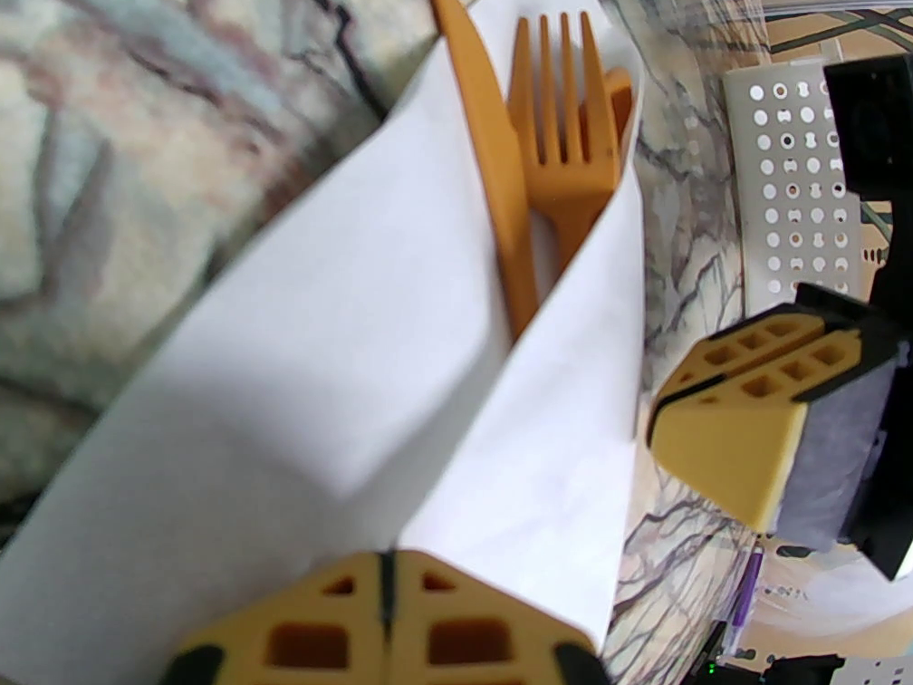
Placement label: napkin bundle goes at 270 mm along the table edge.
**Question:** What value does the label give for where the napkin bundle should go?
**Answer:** The label says it should go at 270 mm.

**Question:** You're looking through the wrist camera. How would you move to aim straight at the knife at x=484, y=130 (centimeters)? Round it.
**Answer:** 3cm to the right, 6cm up.

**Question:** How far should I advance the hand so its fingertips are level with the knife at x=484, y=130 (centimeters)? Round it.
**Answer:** Around 5cm.

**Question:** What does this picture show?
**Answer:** It shows orange cutlery wrapped in a white napkin on a marble-patterned surface, with yellow and black robot grippers nearby.

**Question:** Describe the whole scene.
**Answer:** An orange fork and knife, with another orange utensil partly hidden behind the fork, are tucked into a folded white napkin on a marble-patterned surface. Yellow and black gripper fingers show at the bottom edge, and another yellow and black gripper is on the right. Behind it are a light panel full of holes and a purple pen.

